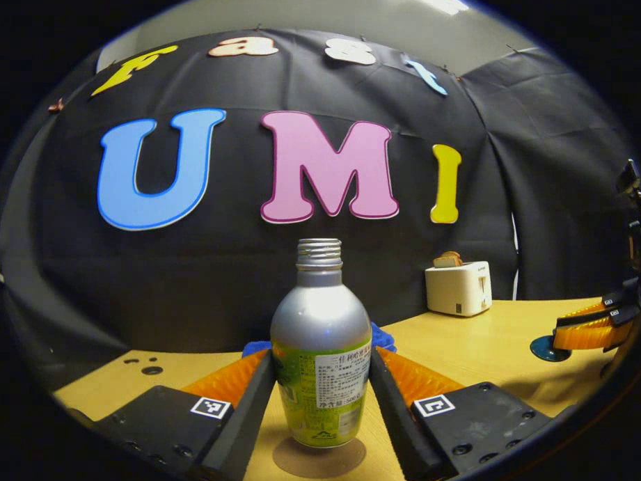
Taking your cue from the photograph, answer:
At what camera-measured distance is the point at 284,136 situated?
47.6cm

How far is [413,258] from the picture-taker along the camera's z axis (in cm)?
58.1

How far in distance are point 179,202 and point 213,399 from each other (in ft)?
1.456

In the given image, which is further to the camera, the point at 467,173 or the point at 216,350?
the point at 467,173

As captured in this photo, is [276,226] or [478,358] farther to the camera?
[276,226]

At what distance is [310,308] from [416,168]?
2.134 ft

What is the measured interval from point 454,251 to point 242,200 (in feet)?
2.077

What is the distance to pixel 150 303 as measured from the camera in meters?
0.367

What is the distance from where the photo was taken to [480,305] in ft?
1.555

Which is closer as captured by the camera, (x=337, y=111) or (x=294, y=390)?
(x=294, y=390)

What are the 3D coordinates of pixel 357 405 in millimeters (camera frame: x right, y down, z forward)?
(24, 118, 103)

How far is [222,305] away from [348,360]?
0.402 metres

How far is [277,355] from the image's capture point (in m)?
0.110

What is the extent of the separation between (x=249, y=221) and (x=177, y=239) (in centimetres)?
16.5

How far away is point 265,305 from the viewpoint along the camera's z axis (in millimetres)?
451

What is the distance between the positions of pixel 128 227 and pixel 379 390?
20.94 inches

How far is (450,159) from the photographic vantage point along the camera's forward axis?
632mm

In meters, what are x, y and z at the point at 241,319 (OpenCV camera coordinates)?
(-0.171, 0.193, 0.433)

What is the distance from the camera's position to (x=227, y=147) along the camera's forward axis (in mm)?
434

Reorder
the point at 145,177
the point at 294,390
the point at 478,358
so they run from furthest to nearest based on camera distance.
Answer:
the point at 145,177, the point at 478,358, the point at 294,390

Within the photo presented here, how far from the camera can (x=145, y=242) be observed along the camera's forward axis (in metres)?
0.369

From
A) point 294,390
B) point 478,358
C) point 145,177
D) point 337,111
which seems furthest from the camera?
point 337,111

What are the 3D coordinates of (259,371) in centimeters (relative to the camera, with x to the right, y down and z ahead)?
(-3.3, 8.0, 9.8)
